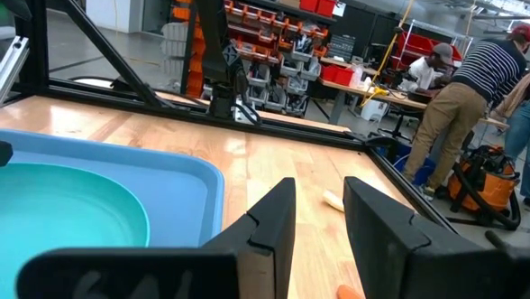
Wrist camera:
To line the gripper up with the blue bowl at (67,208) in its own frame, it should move 244 mm left and 118 mm down.
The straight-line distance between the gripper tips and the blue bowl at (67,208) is 314 mm.
